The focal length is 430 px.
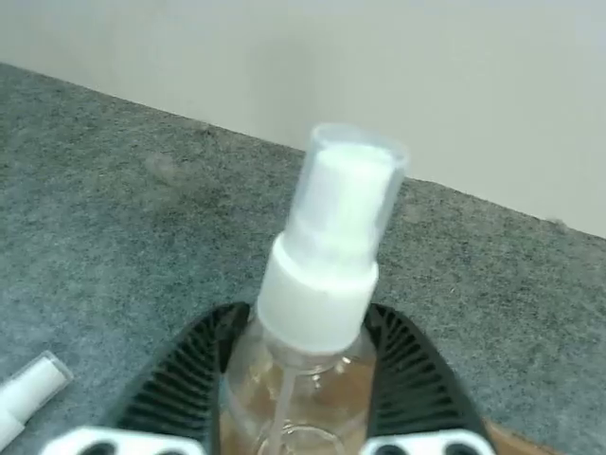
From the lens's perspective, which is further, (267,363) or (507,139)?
(507,139)

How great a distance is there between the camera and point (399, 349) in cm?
9.8

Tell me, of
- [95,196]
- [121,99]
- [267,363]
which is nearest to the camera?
[267,363]

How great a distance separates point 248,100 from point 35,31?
0.565ft

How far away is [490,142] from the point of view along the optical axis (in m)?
0.240

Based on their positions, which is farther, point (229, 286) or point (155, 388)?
point (229, 286)

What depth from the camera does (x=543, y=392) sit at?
0.194 meters

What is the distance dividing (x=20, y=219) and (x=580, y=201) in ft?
1.045

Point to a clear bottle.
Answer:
(284,398)

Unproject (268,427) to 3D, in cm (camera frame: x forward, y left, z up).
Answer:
(10.3, 1.1, -4.8)

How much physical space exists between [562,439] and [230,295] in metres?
0.163

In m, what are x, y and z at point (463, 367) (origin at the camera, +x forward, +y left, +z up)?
(0.200, -0.070, -0.065)

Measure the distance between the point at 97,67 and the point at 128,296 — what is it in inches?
7.37

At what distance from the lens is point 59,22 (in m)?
0.294

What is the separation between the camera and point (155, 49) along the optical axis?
0.280 meters

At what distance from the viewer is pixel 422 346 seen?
0.316 feet

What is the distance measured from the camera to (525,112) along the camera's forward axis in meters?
0.222

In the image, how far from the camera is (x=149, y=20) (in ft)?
0.874
